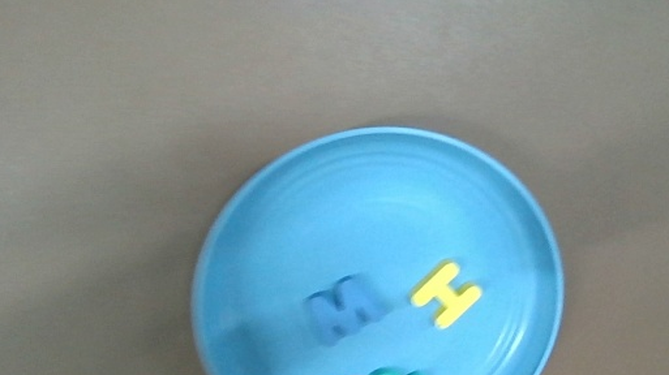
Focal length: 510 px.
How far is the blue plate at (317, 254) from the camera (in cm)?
27.2
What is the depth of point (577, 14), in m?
0.26
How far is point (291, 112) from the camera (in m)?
0.26
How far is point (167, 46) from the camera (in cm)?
24.4
